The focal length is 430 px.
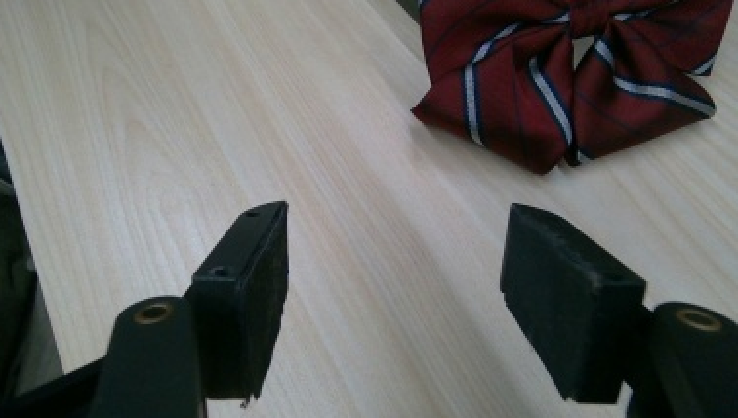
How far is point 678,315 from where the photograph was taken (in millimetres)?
68

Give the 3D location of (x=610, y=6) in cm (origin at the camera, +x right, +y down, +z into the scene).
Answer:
(9.7, -8.2, 17.2)

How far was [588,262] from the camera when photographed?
75mm

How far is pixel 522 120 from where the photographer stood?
0.579 ft

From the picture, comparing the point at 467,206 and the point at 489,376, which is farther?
the point at 467,206

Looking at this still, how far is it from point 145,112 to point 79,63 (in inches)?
2.46

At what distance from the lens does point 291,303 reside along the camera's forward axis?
184mm

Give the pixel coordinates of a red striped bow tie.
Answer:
[576, 55]

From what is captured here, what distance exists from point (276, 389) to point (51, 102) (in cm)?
20.6

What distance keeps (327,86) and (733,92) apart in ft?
0.62

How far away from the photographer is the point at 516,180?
0.19 meters

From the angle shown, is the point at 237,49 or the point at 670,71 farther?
the point at 237,49

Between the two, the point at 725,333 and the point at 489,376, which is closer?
the point at 725,333

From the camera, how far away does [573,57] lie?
179 mm

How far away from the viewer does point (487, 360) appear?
6.69 inches

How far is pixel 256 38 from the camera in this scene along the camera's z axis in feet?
0.77

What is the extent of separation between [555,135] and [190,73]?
19.0 cm

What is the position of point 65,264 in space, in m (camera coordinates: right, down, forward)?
(-0.147, 0.027, 0.200)
